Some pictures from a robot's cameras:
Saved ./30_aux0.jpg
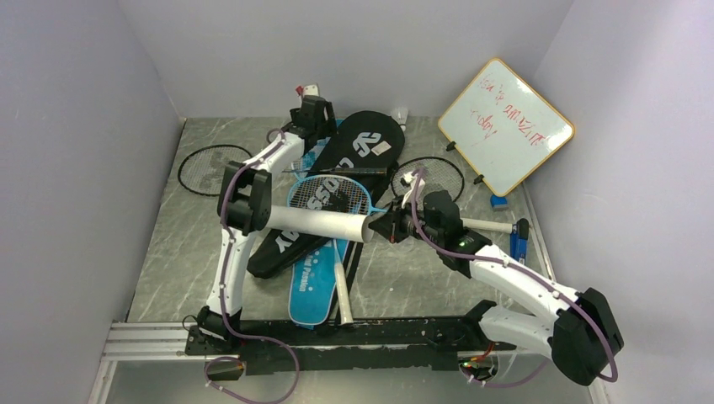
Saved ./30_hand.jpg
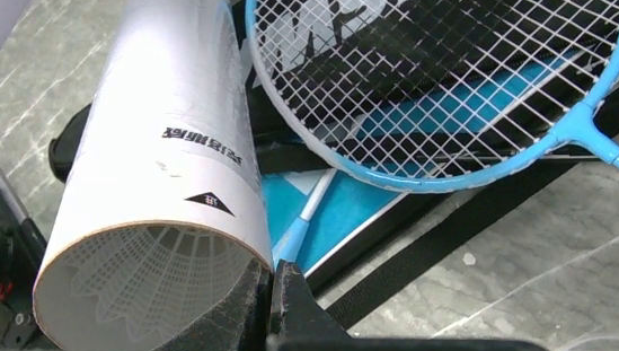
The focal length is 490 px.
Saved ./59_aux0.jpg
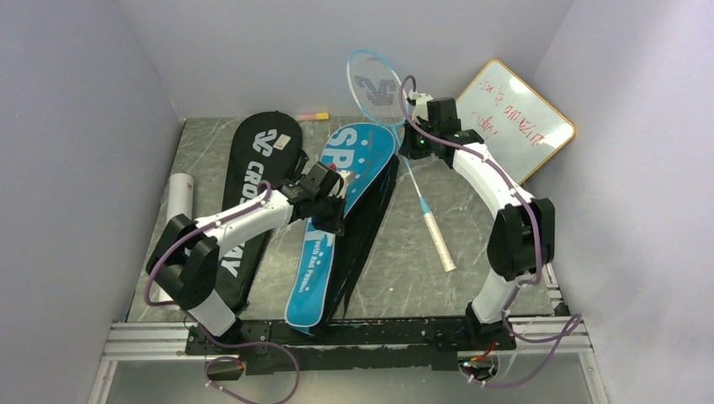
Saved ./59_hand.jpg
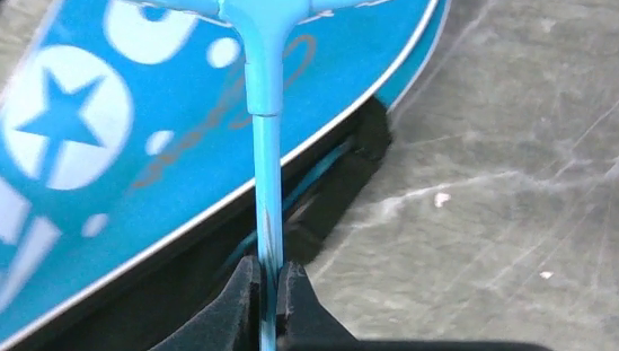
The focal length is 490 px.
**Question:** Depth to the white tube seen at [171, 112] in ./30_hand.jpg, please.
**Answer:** 6.1 inches, roughly.

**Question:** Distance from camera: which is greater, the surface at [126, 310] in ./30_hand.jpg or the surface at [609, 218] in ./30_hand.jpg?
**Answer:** The surface at [609, 218] in ./30_hand.jpg, it's more distant.

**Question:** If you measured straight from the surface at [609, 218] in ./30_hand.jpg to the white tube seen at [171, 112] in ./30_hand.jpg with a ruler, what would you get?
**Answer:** Just about 8.7 inches.

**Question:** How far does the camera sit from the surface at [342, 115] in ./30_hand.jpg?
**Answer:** Around 11.9 inches.

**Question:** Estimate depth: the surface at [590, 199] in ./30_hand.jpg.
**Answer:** 10.1 inches, roughly.

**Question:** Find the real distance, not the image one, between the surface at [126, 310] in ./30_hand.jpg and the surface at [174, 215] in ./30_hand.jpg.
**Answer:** ~2.1 inches

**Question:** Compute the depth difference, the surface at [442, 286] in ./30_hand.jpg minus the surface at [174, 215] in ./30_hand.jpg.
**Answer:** 6.2 inches behind.

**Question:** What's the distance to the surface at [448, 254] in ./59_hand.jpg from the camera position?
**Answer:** I'd estimate 11.9 inches.

